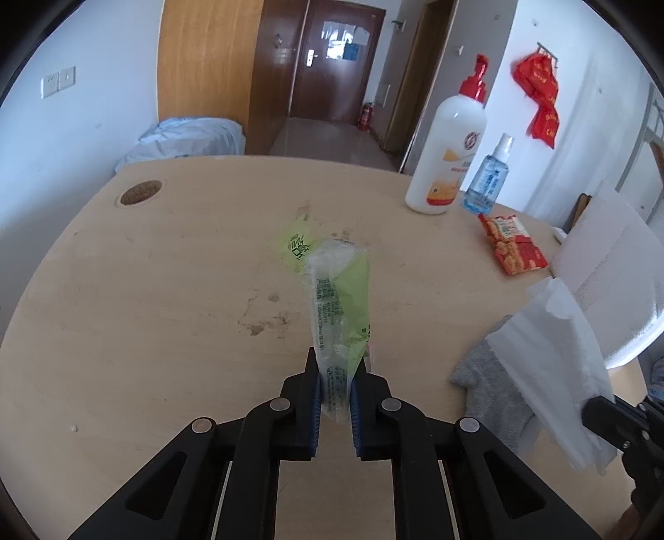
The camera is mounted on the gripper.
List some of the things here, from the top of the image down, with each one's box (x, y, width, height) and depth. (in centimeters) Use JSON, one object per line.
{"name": "white pump bottle", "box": [405, 55, 84, 159], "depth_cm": 19.1}
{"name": "red fire extinguisher", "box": [359, 103, 15, 28], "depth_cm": 296.9}
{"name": "blue spray bottle", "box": [462, 134, 52, 81], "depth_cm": 29.5}
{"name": "red snack packet", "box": [479, 214, 69, 61], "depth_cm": 23.9}
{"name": "gray cloth", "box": [450, 315, 85, 138], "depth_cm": 12.3}

